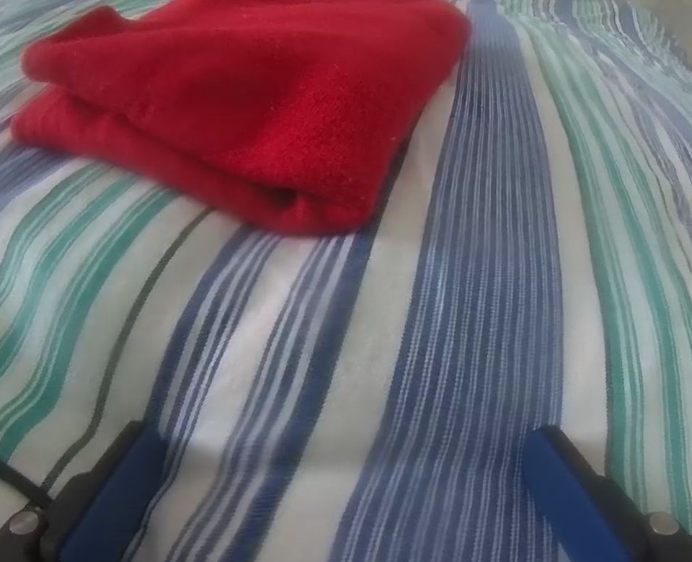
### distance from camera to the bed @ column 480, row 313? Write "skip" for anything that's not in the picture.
5.1 inches

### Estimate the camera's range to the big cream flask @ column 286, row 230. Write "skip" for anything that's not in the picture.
skip

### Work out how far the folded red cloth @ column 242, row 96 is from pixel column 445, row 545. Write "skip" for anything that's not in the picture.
6.0 inches

